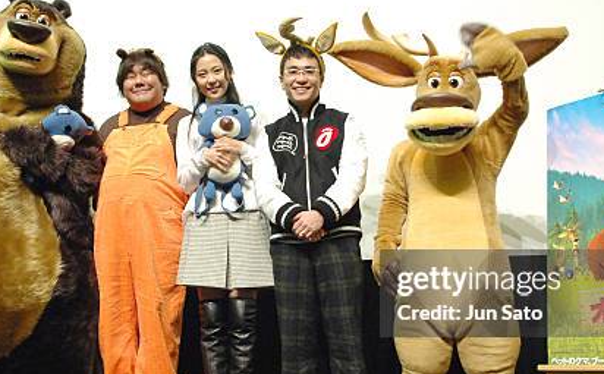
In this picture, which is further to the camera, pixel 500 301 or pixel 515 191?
pixel 515 191

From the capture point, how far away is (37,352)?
2494 millimetres

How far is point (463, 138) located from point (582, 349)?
25.9 inches

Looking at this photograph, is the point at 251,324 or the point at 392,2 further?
the point at 392,2

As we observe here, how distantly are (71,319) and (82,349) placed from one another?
109 millimetres

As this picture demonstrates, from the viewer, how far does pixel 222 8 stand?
3.10 meters

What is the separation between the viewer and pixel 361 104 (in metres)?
2.94

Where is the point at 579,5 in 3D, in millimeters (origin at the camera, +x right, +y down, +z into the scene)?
(988, -646, 2814)

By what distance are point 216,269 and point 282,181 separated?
33cm

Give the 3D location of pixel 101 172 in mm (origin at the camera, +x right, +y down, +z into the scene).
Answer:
(-676, -49, 2655)

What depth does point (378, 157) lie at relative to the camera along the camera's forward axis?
2.91m

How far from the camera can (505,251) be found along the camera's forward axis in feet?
7.49

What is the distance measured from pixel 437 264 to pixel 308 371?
0.48 metres

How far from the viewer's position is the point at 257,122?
8.28 ft

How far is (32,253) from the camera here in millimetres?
2523

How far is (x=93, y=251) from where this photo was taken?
2654 mm

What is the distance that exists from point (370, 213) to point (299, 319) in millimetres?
759

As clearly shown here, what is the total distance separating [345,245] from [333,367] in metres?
0.35

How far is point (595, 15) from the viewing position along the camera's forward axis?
2.80 meters

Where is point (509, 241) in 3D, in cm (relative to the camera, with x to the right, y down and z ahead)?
(73, 19, 277)
